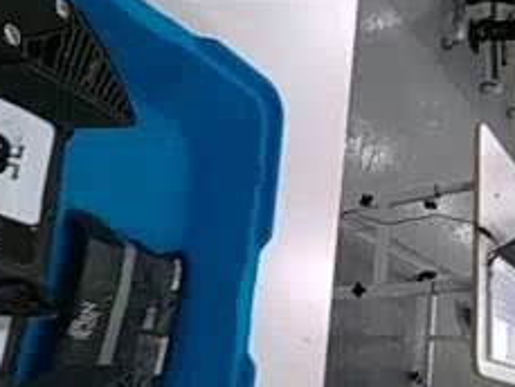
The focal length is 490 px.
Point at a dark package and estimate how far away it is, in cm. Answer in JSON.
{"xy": [122, 280], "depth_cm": 30.6}
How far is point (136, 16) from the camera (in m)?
0.285
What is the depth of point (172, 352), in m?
0.349
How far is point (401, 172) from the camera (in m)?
2.350
